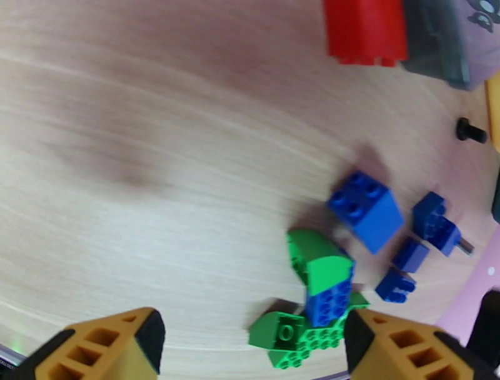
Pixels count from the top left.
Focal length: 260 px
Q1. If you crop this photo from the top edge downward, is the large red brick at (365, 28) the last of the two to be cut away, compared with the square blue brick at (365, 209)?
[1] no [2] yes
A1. 1

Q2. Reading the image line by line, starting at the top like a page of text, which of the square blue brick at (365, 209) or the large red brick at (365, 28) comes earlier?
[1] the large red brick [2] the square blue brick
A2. 1

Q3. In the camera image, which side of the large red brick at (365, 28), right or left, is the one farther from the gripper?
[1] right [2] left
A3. 1

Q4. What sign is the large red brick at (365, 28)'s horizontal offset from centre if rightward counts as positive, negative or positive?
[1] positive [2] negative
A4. 1

